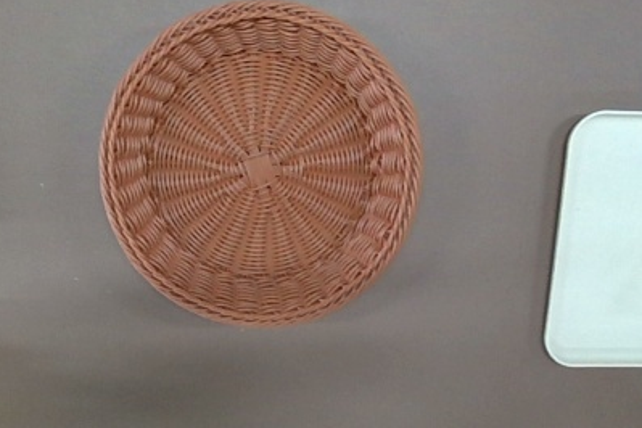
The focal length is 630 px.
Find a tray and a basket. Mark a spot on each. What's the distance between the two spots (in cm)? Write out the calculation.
Tray: pixel (634, 164), depth ≈ 62.5 cm
Basket: pixel (263, 152), depth ≈ 60.5 cm
Gap in the image plane ≈ 37.4 cm
Depth gap = 62.5 − 60.5 = 2.0 cm
Total distance = √(gap in the image plane² + depth gap²) = √(37.4² + 2.0²) = 37.5 cm
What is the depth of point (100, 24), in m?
0.588
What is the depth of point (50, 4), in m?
0.583
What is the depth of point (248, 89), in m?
0.591
